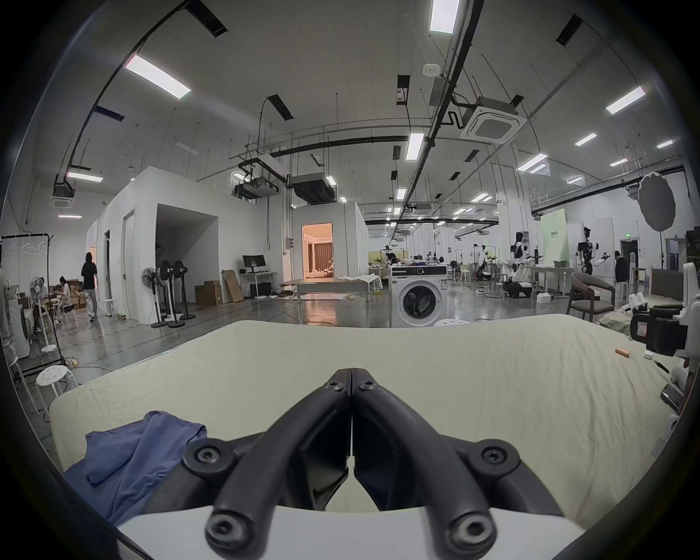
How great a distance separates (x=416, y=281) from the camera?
2.017 metres

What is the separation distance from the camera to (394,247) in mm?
7933

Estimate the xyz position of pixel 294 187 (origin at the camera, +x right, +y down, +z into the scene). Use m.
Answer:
(-1.680, -2.812, 5.684)

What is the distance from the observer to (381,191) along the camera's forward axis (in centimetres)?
855.6

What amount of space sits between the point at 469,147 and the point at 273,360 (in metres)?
8.900

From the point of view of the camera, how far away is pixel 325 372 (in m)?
0.578

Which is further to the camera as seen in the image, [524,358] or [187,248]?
[187,248]

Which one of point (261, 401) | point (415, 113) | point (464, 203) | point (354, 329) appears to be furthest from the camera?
point (464, 203)

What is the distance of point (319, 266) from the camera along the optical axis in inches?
296.09

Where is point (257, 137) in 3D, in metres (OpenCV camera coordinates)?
(-3.104, -4.756, 5.351)

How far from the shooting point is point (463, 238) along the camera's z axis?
24.363ft

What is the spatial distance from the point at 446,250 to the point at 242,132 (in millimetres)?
8519

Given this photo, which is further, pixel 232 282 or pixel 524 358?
pixel 232 282

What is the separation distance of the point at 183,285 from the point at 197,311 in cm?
88.9

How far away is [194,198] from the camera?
3775mm

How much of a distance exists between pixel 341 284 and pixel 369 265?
5.940m

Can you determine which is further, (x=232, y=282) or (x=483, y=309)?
(x=232, y=282)

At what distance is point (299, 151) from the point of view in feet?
13.932

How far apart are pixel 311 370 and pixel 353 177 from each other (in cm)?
934.7

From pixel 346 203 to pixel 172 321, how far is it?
6246 millimetres

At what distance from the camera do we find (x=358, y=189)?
868.5 cm

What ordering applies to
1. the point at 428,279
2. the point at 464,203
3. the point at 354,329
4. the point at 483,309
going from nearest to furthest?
the point at 354,329 < the point at 428,279 < the point at 483,309 < the point at 464,203

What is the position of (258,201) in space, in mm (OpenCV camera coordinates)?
(-3241, -2781, 6472)
